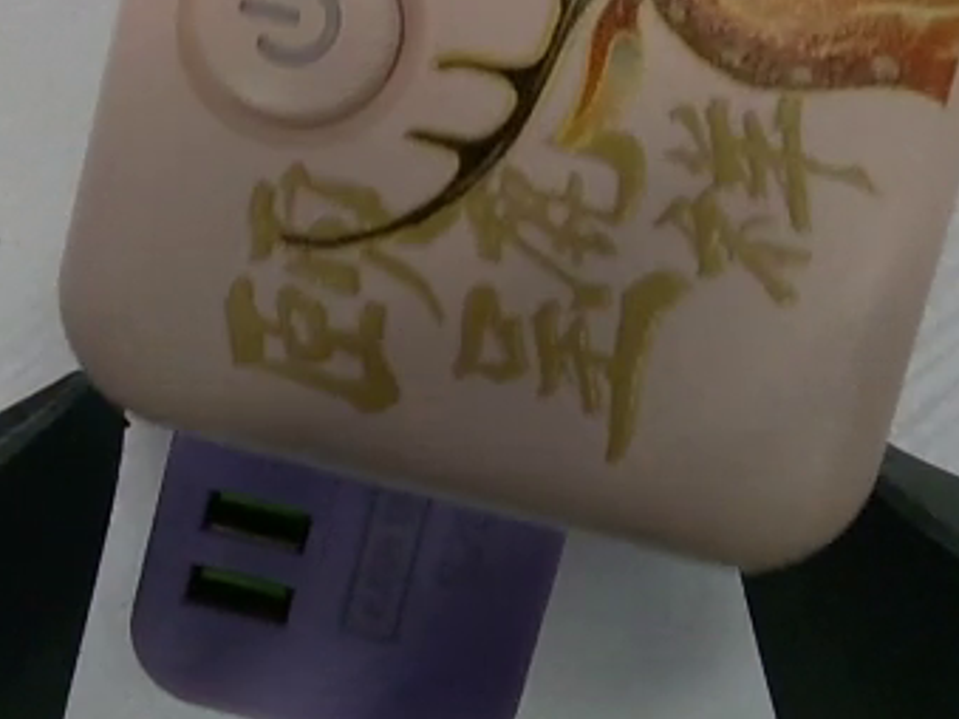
1. Is my hand nearer to the purple socket at (349, 618) or to the pink cube plug at (561, 52)?
a) the purple socket
b) the pink cube plug
a
